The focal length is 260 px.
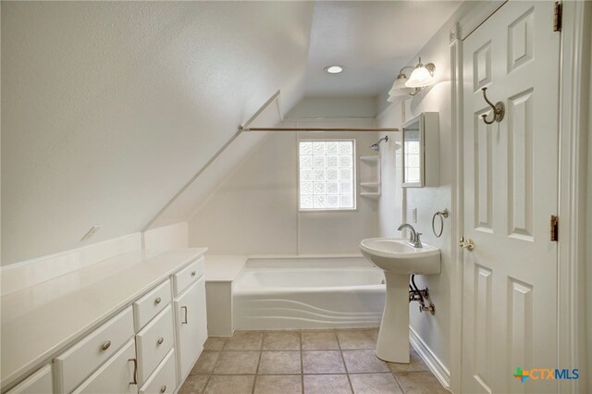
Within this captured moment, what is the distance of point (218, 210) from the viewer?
11.3ft

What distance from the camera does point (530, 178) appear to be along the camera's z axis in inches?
44.8

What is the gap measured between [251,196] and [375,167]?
5.41 ft

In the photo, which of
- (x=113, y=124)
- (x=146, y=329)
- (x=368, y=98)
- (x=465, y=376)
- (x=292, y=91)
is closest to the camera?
(x=113, y=124)

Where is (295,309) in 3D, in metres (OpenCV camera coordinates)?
(0.00, 1.08, 2.52)

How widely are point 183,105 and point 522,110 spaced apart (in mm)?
1610

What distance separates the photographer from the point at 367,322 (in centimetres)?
253

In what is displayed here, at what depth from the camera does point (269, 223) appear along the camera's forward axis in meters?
3.44

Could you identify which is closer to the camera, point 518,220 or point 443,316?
point 518,220

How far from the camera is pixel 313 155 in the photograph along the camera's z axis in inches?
138

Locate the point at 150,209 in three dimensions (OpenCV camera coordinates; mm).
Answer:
(-1116, 96, 2006)

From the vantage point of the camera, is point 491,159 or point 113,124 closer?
point 113,124

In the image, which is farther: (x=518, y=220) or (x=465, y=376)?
(x=465, y=376)

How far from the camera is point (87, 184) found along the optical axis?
46.2 inches

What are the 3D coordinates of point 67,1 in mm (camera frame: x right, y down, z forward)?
(-562, -480, 643)

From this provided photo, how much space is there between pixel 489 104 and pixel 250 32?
1283 millimetres

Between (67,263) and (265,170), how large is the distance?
2.28 metres

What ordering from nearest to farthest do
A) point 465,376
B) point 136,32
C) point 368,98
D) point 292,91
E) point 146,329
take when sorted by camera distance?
point 136,32
point 146,329
point 465,376
point 292,91
point 368,98

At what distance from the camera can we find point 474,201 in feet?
4.90

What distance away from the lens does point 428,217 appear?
1.99 m

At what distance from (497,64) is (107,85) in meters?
1.73

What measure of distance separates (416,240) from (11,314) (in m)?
2.23

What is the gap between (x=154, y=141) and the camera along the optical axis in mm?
1369
